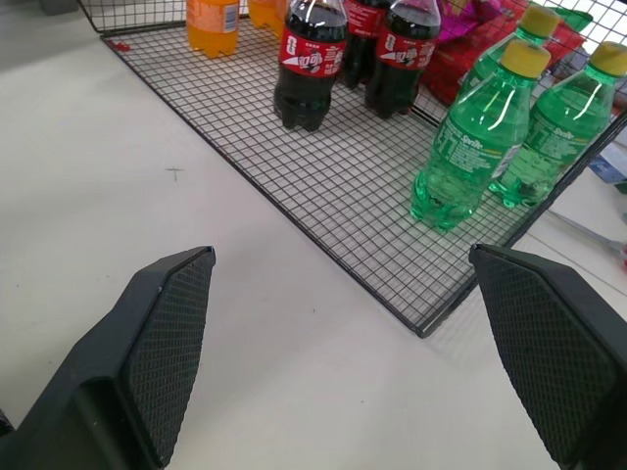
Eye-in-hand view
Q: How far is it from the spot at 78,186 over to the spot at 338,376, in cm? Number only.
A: 25.2
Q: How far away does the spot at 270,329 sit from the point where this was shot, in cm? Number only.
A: 26.9
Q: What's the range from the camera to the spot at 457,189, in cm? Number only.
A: 33.6
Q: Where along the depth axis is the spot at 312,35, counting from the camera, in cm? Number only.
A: 35.1
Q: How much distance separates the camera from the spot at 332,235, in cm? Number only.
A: 33.9
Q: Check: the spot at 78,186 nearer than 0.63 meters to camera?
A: yes
